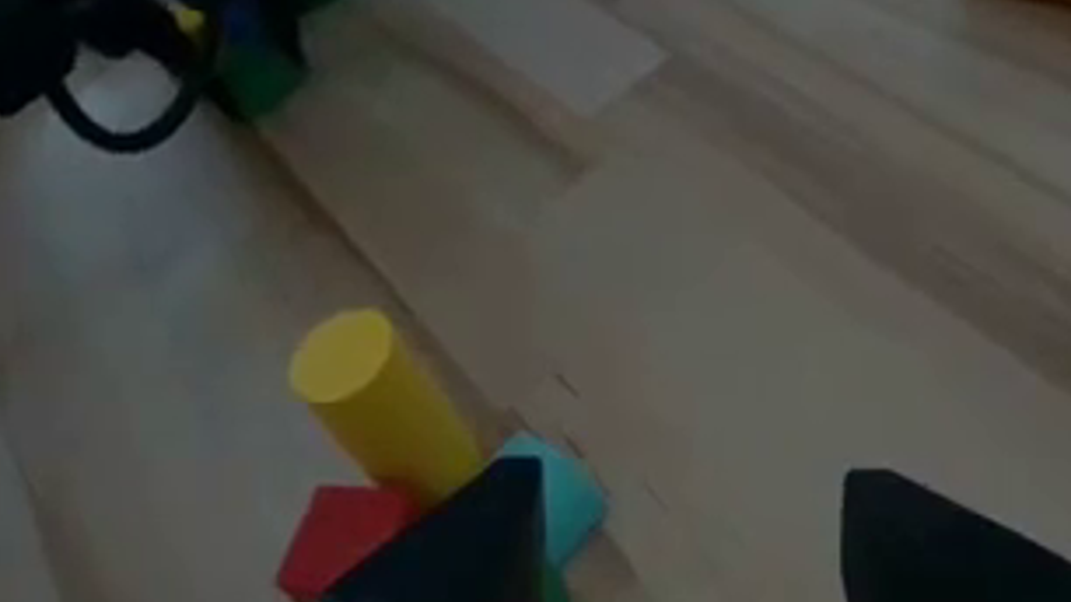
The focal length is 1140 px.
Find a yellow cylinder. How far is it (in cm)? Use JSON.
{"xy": [383, 407], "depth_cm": 28.5}
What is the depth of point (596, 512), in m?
0.304
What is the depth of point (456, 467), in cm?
31.0
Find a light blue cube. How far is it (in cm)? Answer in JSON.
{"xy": [568, 484], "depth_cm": 30.0}
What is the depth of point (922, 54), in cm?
38.4
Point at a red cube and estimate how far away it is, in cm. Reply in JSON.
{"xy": [358, 516], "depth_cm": 29.0}
